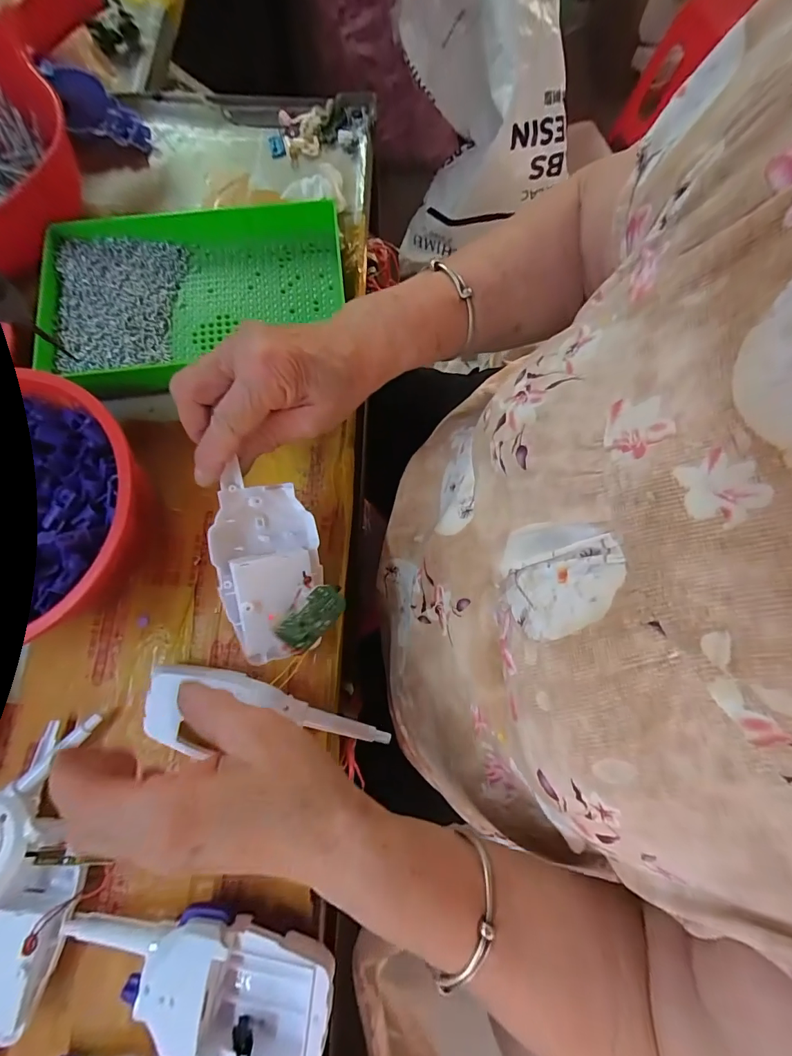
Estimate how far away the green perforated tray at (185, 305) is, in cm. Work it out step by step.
Opposite edges: (37, 315), (345, 290)
True size ≈ 25.7 cm
Size in pixels = √((345 − 37)² + (315 − 290)²) = 309 px
Focal length ≈ 410 px
Distance from the camera = focal length × true size ÷ size in pixels = 410 × 25.7 ÷ 309 = 34.1 cm
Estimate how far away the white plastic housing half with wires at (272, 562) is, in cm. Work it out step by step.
Opposite edges: (234, 460), (286, 658)
True size ≈ 12.9 cm
Size in pixels = √((286 − 234)² + (658 − 460)²) = 205 px
Distance from the camera = focal length × true size ÷ size in pixels = 410 × 12.9 ÷ 205 = 25.8 cm
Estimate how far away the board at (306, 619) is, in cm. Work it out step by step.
Opposite edges: (338, 589), (287, 646)
True size ≈ 4.7 cm
Size in pixels = √((338 − 287)² + (646 − 589)²) = 76 px
Distance from the camera = focal length × true size ÷ size in pixels = 410 × 4.7 ÷ 76 = 25.4 cm
